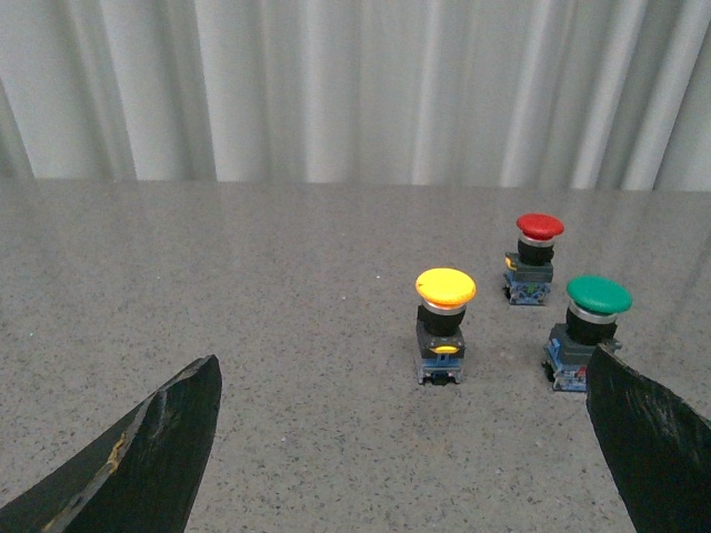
### Would choosing the green button @ <598, 294> be an error if the request was for whichever of the green button @ <598, 294> and the yellow cap @ <448, 288> is further left in the image?
yes

### Which word wrongly describes where the yellow cap @ <448, 288> is relative to the green button @ <598, 294>, right or left?
right

